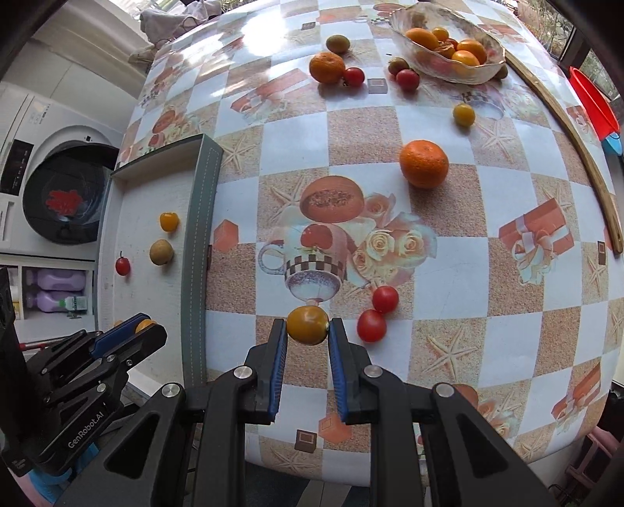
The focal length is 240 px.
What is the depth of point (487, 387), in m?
0.141
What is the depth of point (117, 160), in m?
0.307
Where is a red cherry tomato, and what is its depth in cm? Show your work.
Pixel: (371, 323)
Edge pixels: (371, 309), (371, 342)
Span in pixels = 342 - 309 = 33 px
Actual span ≈ 2.3 cm
Depth = focal length · actual span / span in pixels = 240 · 2.3 / 33 = 16.7 cm
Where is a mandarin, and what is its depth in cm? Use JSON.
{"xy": [423, 162], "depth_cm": 14.0}
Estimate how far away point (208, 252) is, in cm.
22.3
